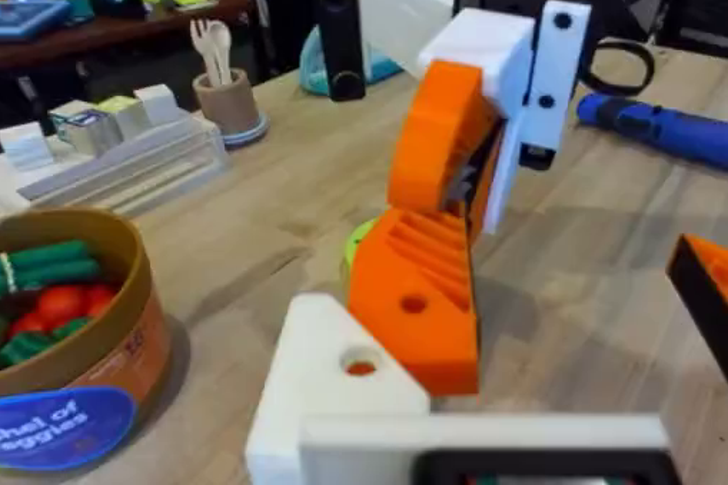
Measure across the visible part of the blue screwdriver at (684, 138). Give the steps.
True span ≈ 4.4 cm
Edge pixels: (679, 157), (691, 115)
Apparent span = √((691 - 679)² + (157 - 115)²) = 44 px
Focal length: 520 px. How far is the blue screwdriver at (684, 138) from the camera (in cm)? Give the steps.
Depth = focal length · true span / apparent span = 520 · 4.4 / 44 = 52.0 cm
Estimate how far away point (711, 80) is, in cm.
74.7
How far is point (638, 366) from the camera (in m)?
0.352
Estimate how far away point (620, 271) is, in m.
0.427
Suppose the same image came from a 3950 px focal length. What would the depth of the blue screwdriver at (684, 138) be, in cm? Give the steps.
Depth = focal length · true span / apparent span = 3950 · 4.4 / 44 = 395.0 cm
